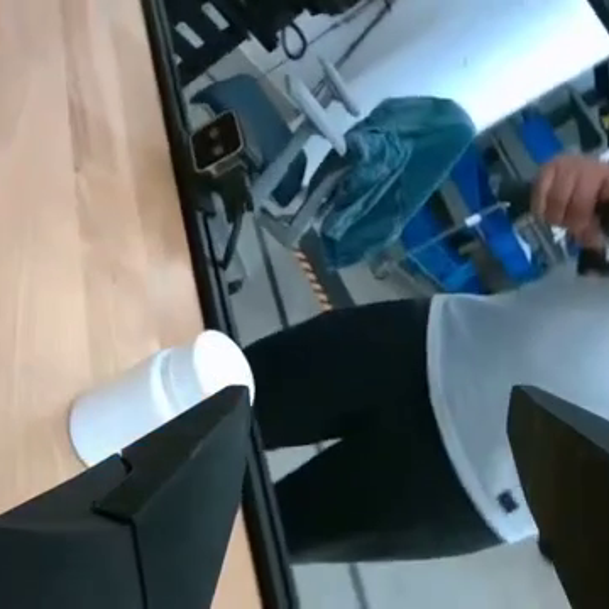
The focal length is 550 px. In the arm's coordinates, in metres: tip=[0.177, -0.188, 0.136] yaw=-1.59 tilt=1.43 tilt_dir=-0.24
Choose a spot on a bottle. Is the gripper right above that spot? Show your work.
Bottle: at (161, 398)
Spot straight below the gripper: left of the picture
Error right in the picture ≈ 0.024 m
Error up in the picture ≈ 0.077 m
Picture right, in the arm's axes = (cos(yaw), sin(yaw)) = (cos(-1.59), sin(-1.59)) = (-0.019, -1.000)
Picture up, in the arm's axes = (-sin(yaw), cos(yaw)) = (1.000, -0.019)
Move = error right * picture right + error up * picture up = 0.024 * (-0.019, -1.000) + 0.077 * (1.000, -0.019) = (0.077, -0.025) m
Goal = tip + move = (0.177, -0.188) + (0.077, -0.025) = (0.254, -0.213) m
Distance to move = sqrt(0.077^2 + (-0.025)^2) = 0.081 m
Lined up (within 0.02 m)? 0.081 >= 0.02, so no
